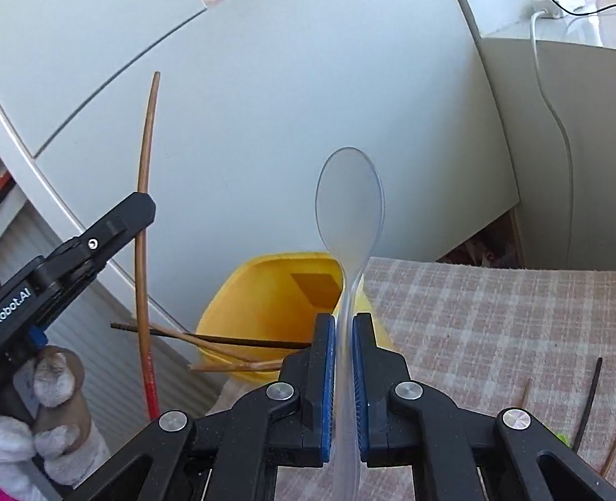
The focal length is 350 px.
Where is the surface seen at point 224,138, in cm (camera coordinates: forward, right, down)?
(41.5, -10.8, -13.9)

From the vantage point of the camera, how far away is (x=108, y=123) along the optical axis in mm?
368

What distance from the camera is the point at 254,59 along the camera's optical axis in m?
0.372

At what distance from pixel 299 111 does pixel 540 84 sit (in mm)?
309

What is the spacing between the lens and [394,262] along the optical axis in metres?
0.434

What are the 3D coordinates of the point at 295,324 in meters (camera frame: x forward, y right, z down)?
(0.365, -0.014, 0.079)

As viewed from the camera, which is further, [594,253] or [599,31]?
[594,253]

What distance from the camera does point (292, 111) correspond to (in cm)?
41.6

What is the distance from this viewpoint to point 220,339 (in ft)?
0.958

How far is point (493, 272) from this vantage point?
0.341 metres

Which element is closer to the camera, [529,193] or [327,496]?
[327,496]

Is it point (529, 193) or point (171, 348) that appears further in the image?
point (171, 348)

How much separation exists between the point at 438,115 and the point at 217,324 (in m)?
0.404

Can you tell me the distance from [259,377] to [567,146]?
448 millimetres

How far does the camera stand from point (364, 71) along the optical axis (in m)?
0.405

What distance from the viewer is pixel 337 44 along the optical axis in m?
0.380

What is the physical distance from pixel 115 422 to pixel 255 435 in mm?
751

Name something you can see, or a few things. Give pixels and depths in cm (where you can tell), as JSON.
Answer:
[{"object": "clear plastic spoon", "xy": [350, 203]}, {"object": "black chopstick", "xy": [589, 400], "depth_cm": 19.1}, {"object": "cup", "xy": [258, 288], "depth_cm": 33.8}, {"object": "checked tablecloth", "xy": [518, 337], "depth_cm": 27.2}, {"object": "white cabinet", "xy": [237, 84], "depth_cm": 38.4}]
